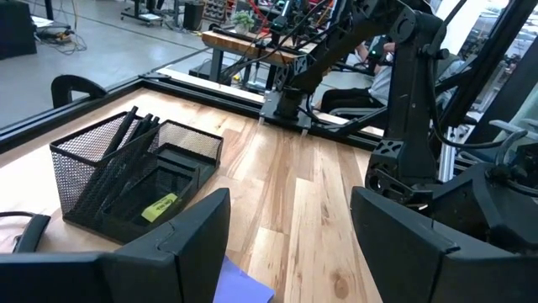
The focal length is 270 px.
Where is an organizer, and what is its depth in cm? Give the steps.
Pixel: (160, 167)
Endpoints: (60, 204), (219, 136)
Apparent span = √((219 − 60)² + (204 − 136)²) = 173 px
Physical span ≈ 23.3 cm
Distance = focal length × physical span ÷ apparent span = 270 × 23.3 ÷ 173 = 36.4 cm
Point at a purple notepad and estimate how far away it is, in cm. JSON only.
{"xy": [239, 289], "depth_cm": 29.0}
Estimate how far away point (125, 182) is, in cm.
31.6
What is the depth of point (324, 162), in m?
0.567
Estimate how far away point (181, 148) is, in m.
0.476
